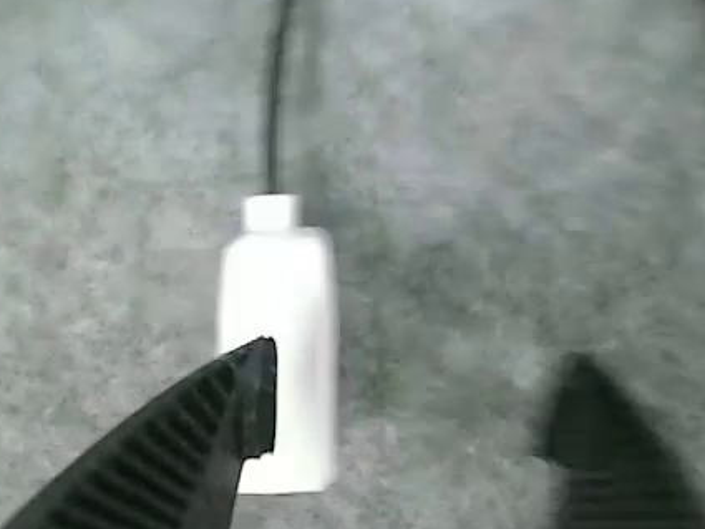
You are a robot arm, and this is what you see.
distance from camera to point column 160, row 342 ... 0.166 m.
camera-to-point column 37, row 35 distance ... 0.157 m.
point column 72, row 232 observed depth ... 0.162 m.
